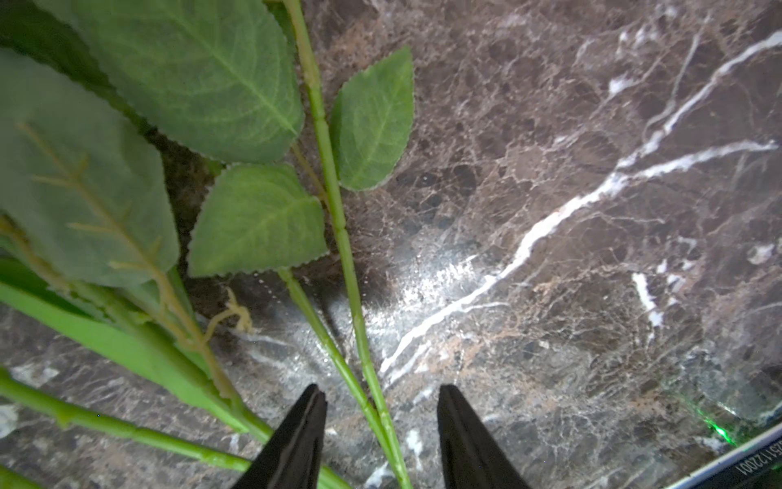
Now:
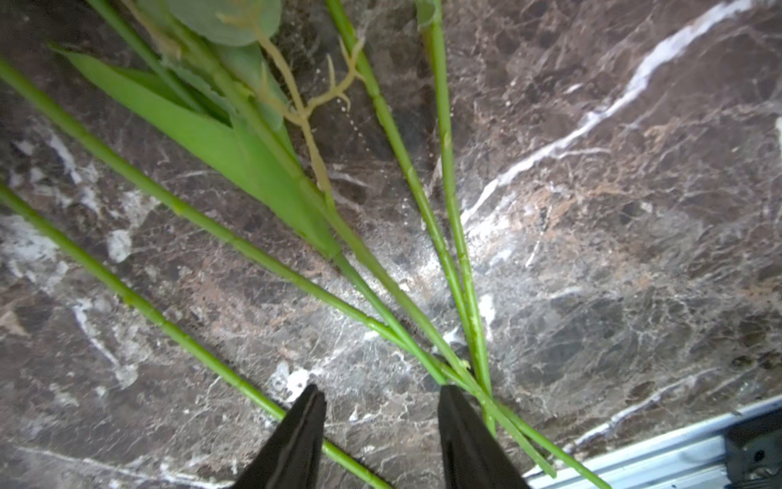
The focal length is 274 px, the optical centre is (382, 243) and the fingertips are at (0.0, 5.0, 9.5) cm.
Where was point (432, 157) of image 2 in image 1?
[351, 317]
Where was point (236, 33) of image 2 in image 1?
[129, 275]
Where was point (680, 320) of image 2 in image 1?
[586, 432]
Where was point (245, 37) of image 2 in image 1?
[140, 277]
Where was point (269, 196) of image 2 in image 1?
[173, 388]
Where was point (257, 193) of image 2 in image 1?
[160, 384]
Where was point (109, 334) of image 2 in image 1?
out of view
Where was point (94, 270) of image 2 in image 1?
out of view
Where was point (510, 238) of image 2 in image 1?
[430, 379]
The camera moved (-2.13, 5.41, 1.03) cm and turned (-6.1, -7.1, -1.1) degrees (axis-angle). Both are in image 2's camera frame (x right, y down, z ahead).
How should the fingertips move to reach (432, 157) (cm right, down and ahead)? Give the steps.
Match in image 1: (351, 317)
Lens distortion: small
Without the rotation = (351, 317) rotated by (6.1, 7.1, 1.1) degrees = (384, 286)
Shift in y = 286 − 157 = 129 px
Pixels from centre = 286 − 243 = 43 px
Depth = (focal length × move down − pixels from centre × move ahead) ÷ shift = (274 × 5.41 − 43 × 1.03) ÷ 129 = (1482.34 − 44.29) ÷ 129 = 1438.05 ÷ 129 = 11.1 cm
Right of the camera ≈ 2.1 cm
Down from the camera ≈ -3.3 cm
From the fingertips = (right, down, depth) − fingertips = (2.1, -3.3, 11.1) − (0.0, 5.0, 9.5) = (2.1, -8.3, 1.6) cm
Is that point where the fingertips would close? no
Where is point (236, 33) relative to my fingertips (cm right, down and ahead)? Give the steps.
Match in image 1: (129, 275)
Lens distortion: small
Without the rotation = (129, 275) rotated by (6.1, 7.1, 1.1) degrees = (187, 240)
Shift in y = 240 − 33 = 207 px
Pixels from centre = 240 − 243 = -3 px
Depth = (focal length × move down − pixels from centre × move ahead) ÷ shift = (274 × 5.41 − (-3) × 1.03) ÷ 207 = (1482.34 − (-3.09)) ÷ 207 = 1485.43 ÷ 207 = 7.2 cm
Right of the camera ≈ -3.8 cm
Down from the camera ≈ -5.2 cm
From the fingertips = (right, down, depth) − fingertips = (-3.8, -5.2, 7.2) − (0.0, 5.0, 9.5) = (-3.8, -10.2, -2.3) cm
Is that point where the fingertips would close? no
